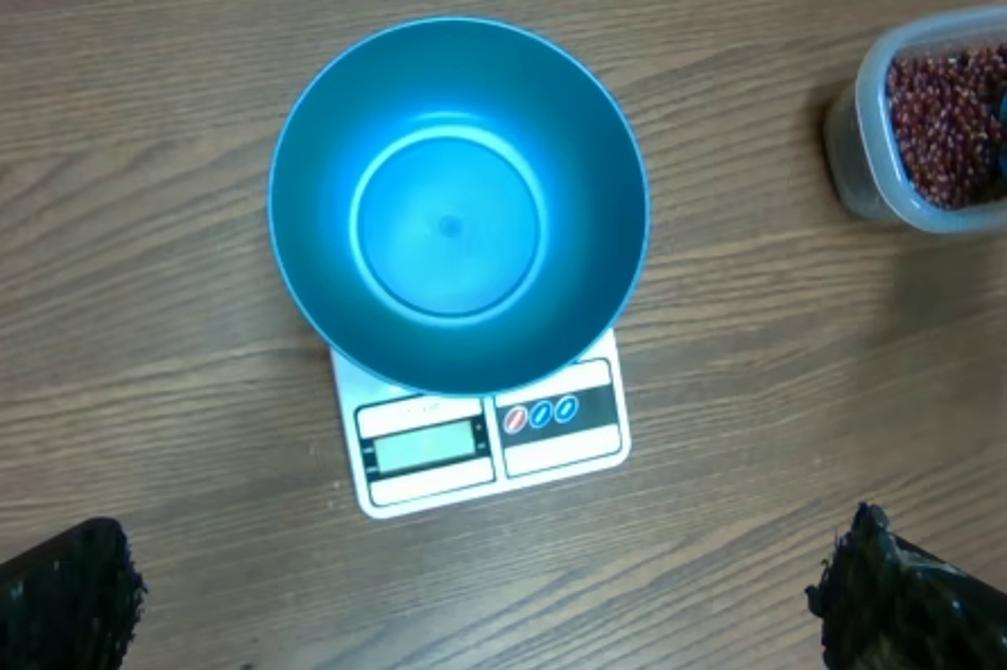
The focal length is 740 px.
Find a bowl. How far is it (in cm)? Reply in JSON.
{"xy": [462, 202], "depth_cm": 38.4}
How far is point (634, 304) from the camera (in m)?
0.435
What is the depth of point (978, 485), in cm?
46.4
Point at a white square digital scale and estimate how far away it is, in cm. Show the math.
Pixel: (442, 449)
Endpoints: (347, 437), (624, 391)
Size in the image = sqrt((624 - 347)^2 + (437 - 391)^2) = 281 px
True size: about 15.3 cm
Distance from the camera = focal length * true size / size in the image = 740 * 15.3 / 281 = 40.3 cm
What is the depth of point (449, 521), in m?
0.408
